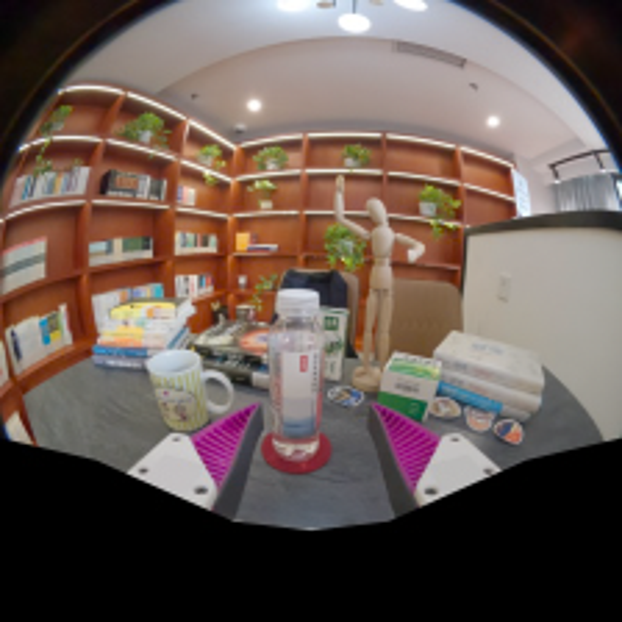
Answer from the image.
What depth does the camera see point (148, 301) at?
A) 1.16 metres B) 0.36 metres C) 0.53 metres D) 0.78 metres
Answer:
C
Say how much deeper point (267, 406) sits than the worktop seen at (306, 495).
A) 0.05 metres B) 0.16 metres C) 0.03 metres D) 0.09 metres
Answer:
B
Is distance camera to point (367, 254) smaller than 5 metres?
A) Yes B) No
Answer:
A
what is distance between the worktop seen at (306, 495) and point (267, 406)
A) 0.08 metres B) 0.18 metres
Answer:
B
Depth to point (256, 262), please.
A) 4.01 metres B) 2.57 metres
Answer:
B
What is the depth value of point (301, 129)?
A) 4.17 metres B) 0.97 metres C) 0.47 metres D) 2.01 metres
Answer:
D
Estimate depth: point (409, 270).
A) 4.29 metres B) 2.19 metres
Answer:
B
